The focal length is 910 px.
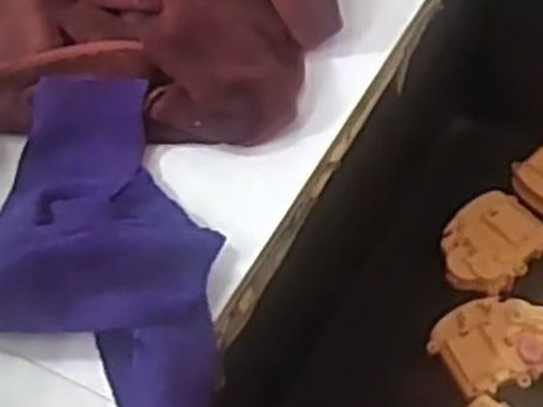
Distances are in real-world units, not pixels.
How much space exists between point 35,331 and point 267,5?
0.679ft

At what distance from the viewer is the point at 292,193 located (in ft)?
1.47

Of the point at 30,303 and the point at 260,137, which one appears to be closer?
the point at 30,303

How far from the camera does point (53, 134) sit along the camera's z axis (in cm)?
45.6

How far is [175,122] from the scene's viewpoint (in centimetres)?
45.5

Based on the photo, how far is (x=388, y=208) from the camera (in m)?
0.77

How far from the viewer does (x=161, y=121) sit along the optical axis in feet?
1.50

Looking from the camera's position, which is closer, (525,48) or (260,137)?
(260,137)

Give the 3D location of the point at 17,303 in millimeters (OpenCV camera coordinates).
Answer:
(-111, 44, 402)

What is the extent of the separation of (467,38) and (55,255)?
492 millimetres

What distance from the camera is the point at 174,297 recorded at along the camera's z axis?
39.7 cm

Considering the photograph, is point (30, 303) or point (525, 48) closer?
point (30, 303)

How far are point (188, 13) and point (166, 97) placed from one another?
44 millimetres

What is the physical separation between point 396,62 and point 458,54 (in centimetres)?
31.4

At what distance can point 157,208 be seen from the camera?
421 millimetres

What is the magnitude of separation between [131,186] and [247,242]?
6.0 cm

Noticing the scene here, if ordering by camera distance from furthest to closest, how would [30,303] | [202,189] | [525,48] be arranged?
[525,48], [202,189], [30,303]

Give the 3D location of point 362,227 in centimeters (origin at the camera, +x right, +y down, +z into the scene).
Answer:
(7.4, 2.0, 74.0)

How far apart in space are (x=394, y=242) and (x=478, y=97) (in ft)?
0.52

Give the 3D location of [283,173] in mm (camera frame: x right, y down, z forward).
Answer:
(6, -15, 457)

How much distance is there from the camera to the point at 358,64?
1.630 ft

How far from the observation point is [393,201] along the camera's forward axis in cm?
77.3

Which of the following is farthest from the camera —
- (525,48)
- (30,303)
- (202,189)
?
(525,48)
